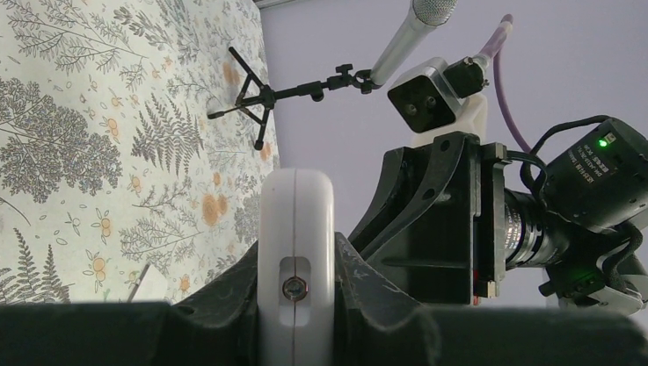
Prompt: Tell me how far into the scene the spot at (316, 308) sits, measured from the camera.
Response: The camera is 8.2 cm from the spot at (316, 308).

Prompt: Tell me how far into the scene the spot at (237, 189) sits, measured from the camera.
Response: The camera is 62.4 cm from the spot at (237, 189).

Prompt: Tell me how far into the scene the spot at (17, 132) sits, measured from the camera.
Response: The camera is 25.5 cm from the spot at (17, 132).

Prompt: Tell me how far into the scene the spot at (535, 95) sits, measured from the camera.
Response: The camera is 81.3 cm from the spot at (535, 95).

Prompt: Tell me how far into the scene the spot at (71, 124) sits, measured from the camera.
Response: The camera is 30.3 cm from the spot at (71, 124).

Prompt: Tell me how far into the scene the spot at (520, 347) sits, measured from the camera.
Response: The camera is 3.4 cm from the spot at (520, 347).

